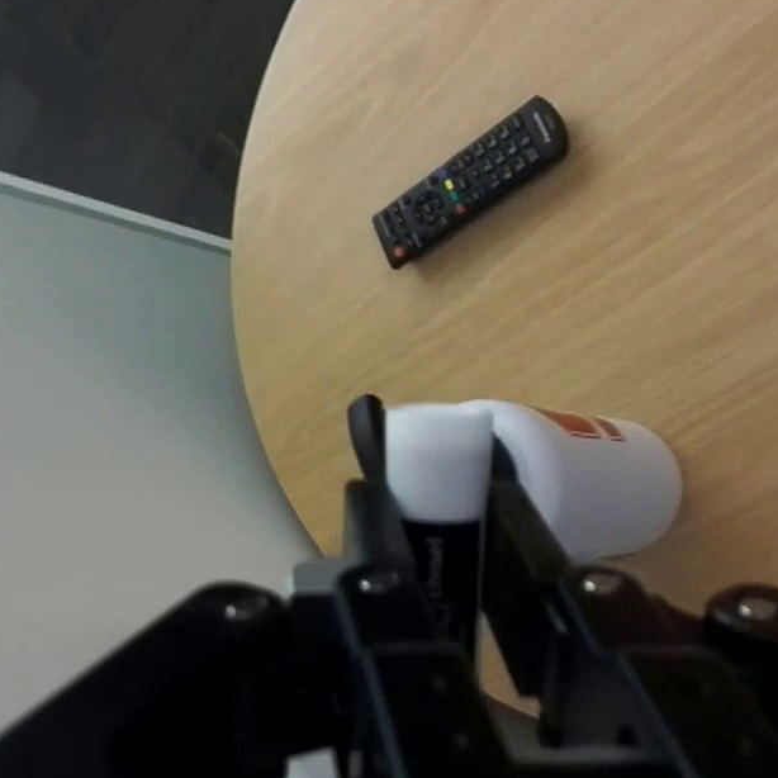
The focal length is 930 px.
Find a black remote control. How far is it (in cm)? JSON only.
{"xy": [523, 146], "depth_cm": 65.9}
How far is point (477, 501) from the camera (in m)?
0.159
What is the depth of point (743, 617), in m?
0.118
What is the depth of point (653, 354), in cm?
62.3
